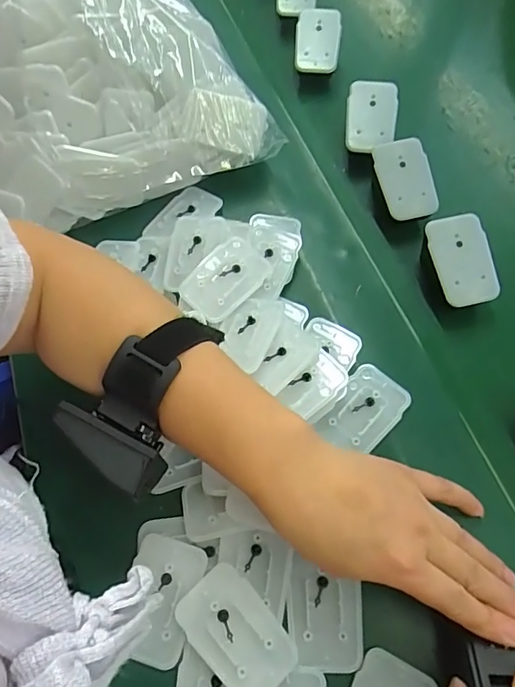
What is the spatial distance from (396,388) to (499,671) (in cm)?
16.9

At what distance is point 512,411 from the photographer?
0.345 m

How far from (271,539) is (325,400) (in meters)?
0.096

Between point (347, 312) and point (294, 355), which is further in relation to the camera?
point (347, 312)

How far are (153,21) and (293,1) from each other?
0.613 ft

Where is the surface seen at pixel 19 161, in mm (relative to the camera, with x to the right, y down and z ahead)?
(-197, -150, 406)

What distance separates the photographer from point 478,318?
14.89 inches

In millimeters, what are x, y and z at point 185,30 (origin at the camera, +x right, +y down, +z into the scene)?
(-58, -250, 394)

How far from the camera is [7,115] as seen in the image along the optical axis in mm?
402

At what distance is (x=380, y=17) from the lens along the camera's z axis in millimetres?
532

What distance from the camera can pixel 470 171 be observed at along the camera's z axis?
1.410ft

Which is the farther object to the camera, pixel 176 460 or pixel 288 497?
pixel 176 460

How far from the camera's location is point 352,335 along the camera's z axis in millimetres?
370

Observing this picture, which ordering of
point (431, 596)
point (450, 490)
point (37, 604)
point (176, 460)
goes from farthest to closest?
point (176, 460) > point (450, 490) > point (431, 596) > point (37, 604)

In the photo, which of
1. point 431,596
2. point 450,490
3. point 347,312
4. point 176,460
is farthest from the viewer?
point 347,312

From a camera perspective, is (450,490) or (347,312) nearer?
(450,490)

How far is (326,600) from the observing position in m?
0.301

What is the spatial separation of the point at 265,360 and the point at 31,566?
0.201 m

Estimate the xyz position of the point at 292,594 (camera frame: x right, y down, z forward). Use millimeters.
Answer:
(22, 153, 301)

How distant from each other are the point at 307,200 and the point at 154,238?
14.2cm

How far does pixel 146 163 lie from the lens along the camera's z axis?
406mm

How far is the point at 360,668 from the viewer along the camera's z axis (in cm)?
28.6

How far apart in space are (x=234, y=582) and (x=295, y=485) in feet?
0.282
